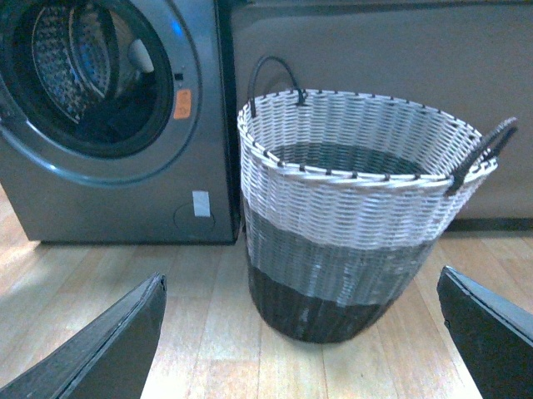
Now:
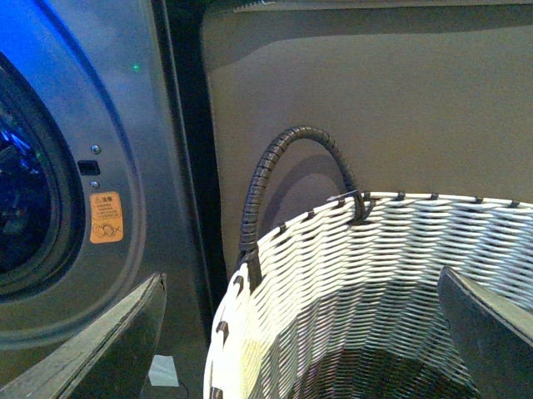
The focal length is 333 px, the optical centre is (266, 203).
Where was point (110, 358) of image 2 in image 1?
on the gripper
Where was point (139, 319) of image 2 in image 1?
on the gripper
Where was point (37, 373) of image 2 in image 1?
on the gripper
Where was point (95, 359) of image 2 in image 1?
on the gripper
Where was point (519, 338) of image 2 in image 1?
on the gripper
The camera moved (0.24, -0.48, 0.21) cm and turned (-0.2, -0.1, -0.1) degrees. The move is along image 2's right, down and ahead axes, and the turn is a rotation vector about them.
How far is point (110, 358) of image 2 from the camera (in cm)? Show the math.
Match in image 1: it moves with the camera, so can't triangulate
Depth by eye ≈ 7.0 cm
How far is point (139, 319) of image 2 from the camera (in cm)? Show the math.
Match in image 1: it moves with the camera, so can't triangulate
Depth by eye ≈ 8.2 cm
